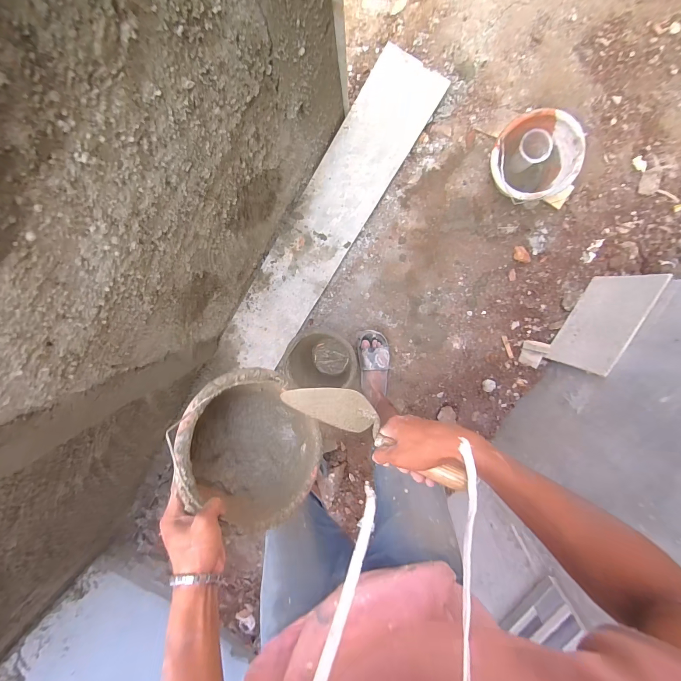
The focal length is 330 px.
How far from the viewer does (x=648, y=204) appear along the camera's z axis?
47.47 inches

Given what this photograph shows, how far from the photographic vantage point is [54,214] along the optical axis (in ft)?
1.240

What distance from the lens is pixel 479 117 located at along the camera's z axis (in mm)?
1177

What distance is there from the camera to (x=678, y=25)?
1.175m

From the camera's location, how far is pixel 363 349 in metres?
1.226

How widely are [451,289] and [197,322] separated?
0.897 m

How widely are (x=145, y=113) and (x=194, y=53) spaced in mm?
105

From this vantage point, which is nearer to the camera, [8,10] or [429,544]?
[8,10]

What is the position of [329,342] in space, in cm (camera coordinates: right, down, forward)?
(-4.3, 1.0, 129.9)

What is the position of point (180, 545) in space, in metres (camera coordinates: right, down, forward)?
(-0.200, 0.256, 0.409)

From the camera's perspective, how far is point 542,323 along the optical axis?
1219mm

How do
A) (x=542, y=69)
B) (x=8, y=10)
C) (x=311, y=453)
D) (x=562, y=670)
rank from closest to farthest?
(x=562, y=670)
(x=8, y=10)
(x=311, y=453)
(x=542, y=69)

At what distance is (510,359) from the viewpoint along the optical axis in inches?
48.91

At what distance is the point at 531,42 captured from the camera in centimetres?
116.6

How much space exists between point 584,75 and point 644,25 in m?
0.285

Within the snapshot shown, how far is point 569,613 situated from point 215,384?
882 mm

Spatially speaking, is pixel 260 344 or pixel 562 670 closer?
pixel 562 670

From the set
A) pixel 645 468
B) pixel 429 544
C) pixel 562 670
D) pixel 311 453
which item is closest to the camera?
pixel 562 670

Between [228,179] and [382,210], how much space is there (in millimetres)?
683

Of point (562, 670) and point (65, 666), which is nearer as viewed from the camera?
point (562, 670)

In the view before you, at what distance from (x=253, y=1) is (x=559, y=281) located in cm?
121.6

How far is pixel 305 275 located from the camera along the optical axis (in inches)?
48.92

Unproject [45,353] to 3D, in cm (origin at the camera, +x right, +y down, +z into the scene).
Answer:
(-43.5, 1.9, 48.2)
